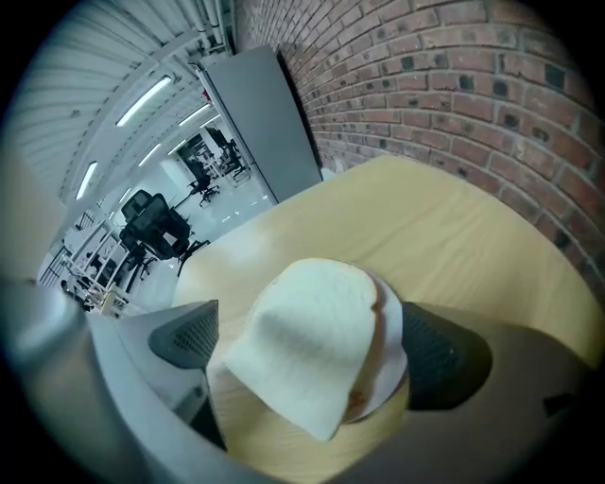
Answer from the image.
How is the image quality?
The image is a little soft, with strong fisheye distortion and dark corners.
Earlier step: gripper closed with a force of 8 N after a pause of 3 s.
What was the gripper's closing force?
The gripper's closing force was 8 N.
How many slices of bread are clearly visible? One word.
One
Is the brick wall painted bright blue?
No, it's reddish-brown.
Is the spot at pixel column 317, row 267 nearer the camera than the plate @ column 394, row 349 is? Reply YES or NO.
NO.
